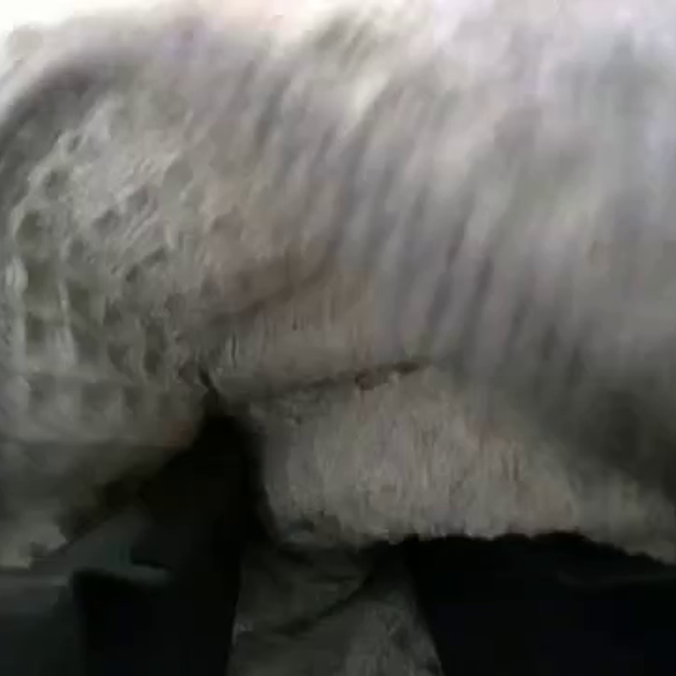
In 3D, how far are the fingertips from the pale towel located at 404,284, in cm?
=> 5.0 cm
